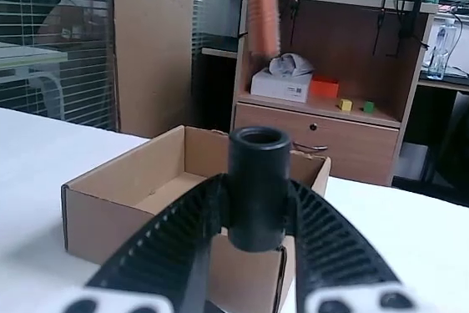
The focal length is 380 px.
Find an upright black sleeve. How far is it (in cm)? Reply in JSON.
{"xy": [259, 154], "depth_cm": 12.3}
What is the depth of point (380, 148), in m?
1.292
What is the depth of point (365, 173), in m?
1.332
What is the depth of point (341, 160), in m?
1.342
